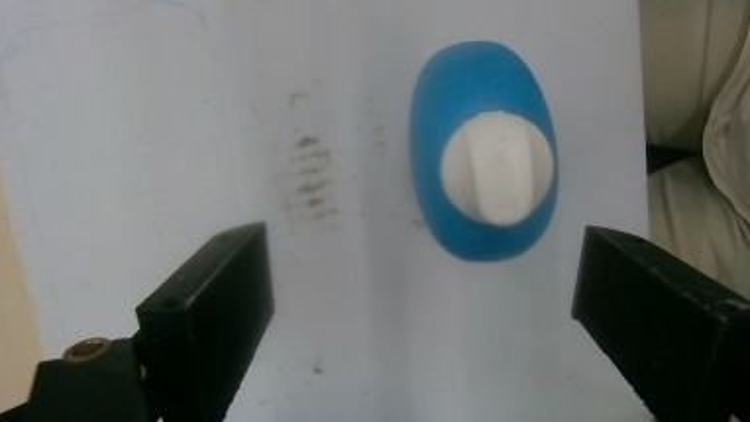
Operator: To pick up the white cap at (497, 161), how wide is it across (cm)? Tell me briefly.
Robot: The width across the white cap at (497, 161) works out to 3.1 cm.
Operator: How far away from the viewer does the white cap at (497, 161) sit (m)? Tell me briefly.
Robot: Relative to the camera, the white cap at (497, 161) sits at a depth of 0.118 m.
